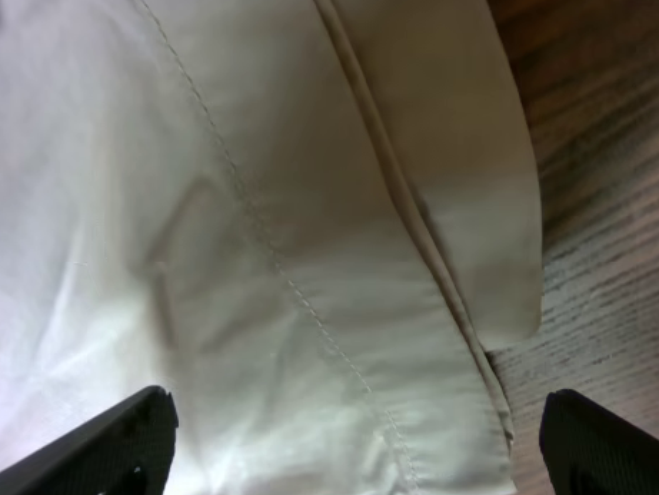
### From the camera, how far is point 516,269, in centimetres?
Around 10.4 centimetres

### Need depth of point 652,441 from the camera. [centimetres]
Around 6.6 centimetres

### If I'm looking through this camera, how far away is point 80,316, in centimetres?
Around 13.6 centimetres

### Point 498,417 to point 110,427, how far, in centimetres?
Around 10.2 centimetres

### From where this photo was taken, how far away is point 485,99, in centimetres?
Around 8.5 centimetres

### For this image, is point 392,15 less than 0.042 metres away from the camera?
No

